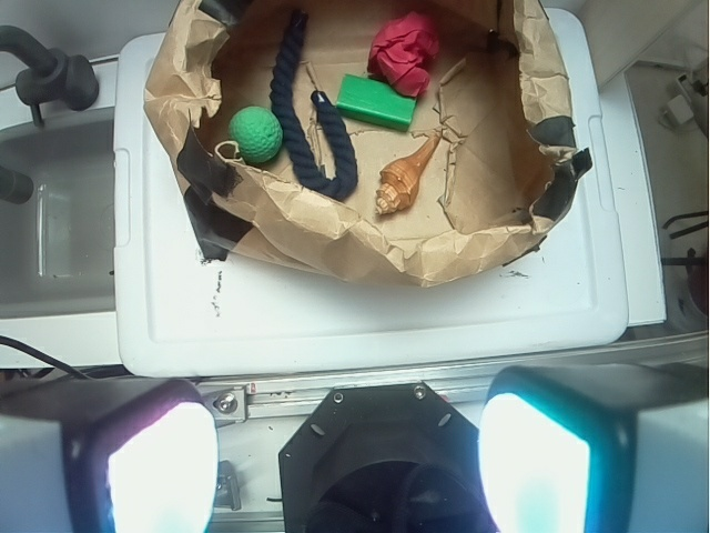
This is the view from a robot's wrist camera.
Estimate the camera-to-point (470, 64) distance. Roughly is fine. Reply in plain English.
About 0.29 m.
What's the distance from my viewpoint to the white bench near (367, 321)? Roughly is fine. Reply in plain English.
Estimated at 0.29 m.
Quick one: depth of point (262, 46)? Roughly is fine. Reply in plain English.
Depth: 0.29 m.
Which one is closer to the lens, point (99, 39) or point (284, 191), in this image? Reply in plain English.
It looks like point (284, 191) is nearer.
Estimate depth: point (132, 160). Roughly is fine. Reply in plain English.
Roughly 0.30 m from the viewpoint.
